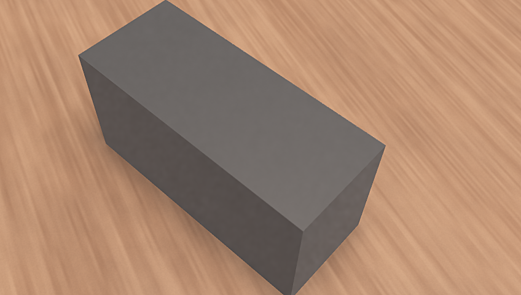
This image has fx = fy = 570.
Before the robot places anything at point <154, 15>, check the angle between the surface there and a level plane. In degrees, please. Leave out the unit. 0
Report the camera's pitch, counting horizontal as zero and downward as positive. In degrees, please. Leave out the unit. 54
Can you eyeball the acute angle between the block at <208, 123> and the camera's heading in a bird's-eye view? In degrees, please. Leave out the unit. 51
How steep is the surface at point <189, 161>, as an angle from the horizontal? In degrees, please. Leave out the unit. 90
